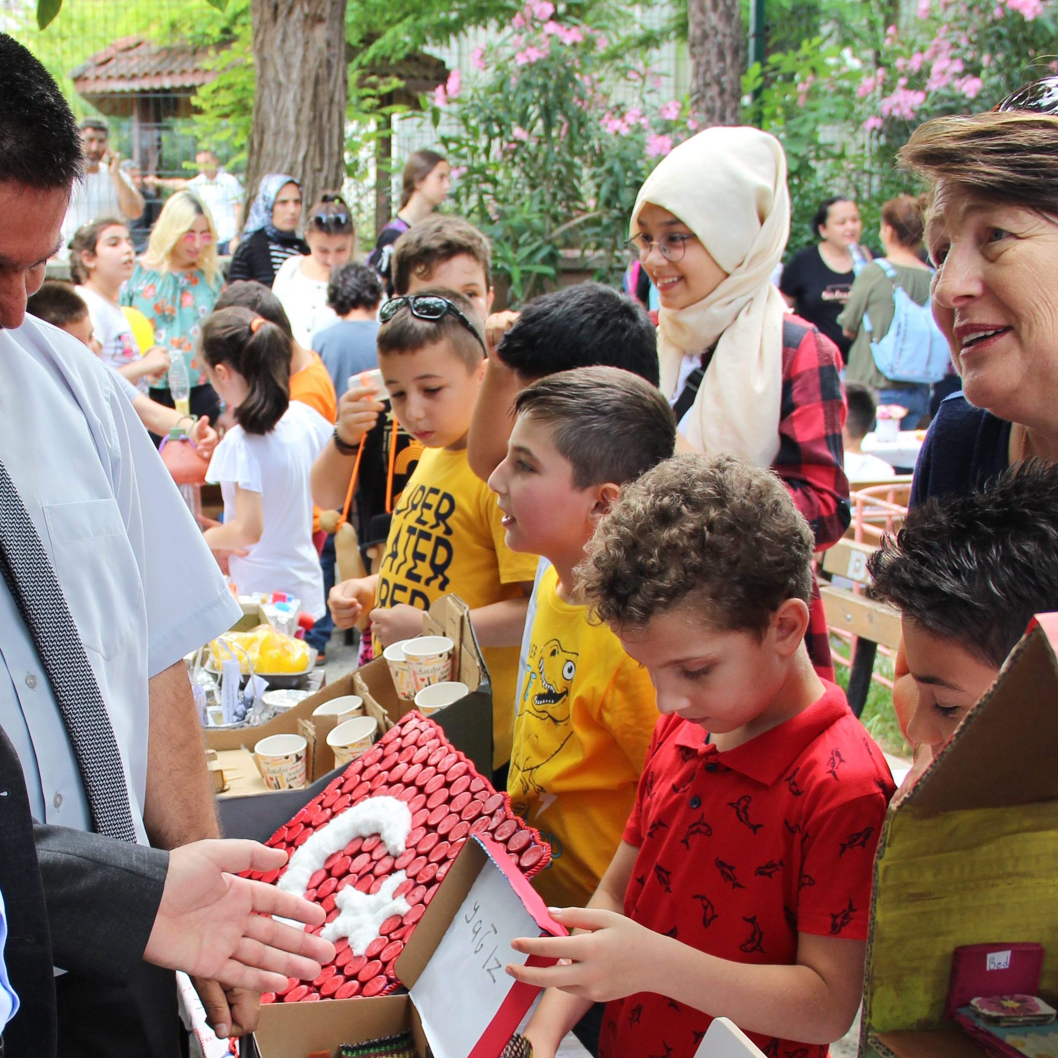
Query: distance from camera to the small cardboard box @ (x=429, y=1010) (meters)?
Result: 1.60 m
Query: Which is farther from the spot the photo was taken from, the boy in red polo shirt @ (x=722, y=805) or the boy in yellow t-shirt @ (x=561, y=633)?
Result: the boy in yellow t-shirt
